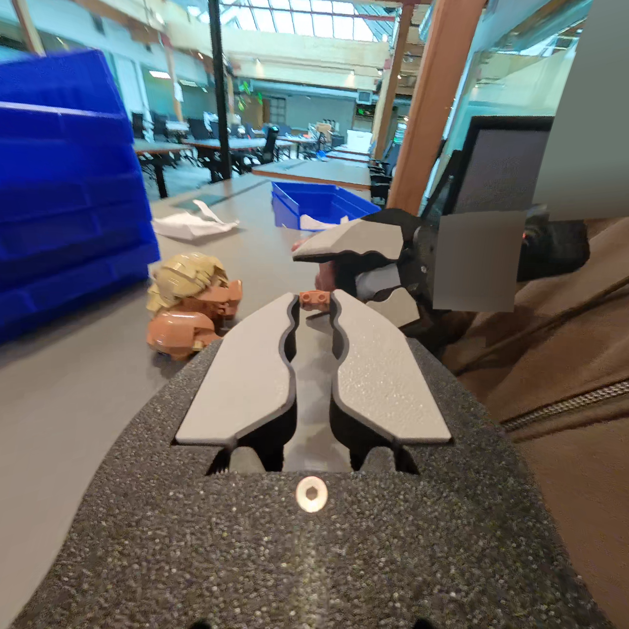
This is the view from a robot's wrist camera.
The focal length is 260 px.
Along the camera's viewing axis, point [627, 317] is 6 inches out.
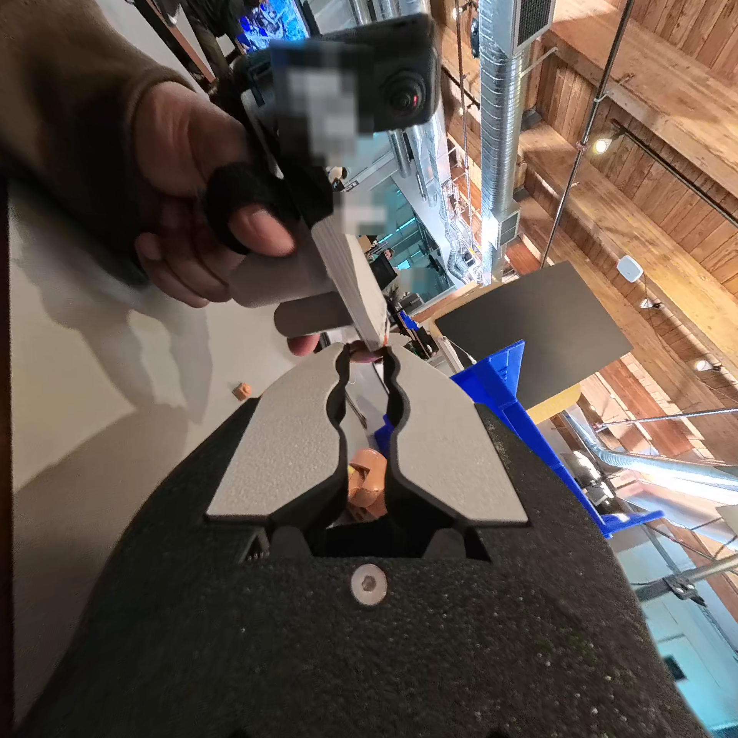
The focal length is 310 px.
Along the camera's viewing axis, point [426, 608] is 2 inches out.
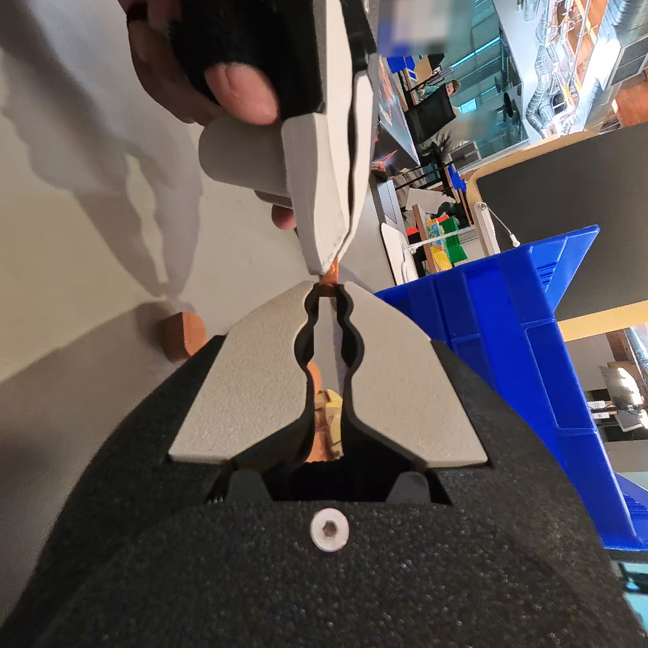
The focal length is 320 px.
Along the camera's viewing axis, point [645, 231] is 20 inches out.
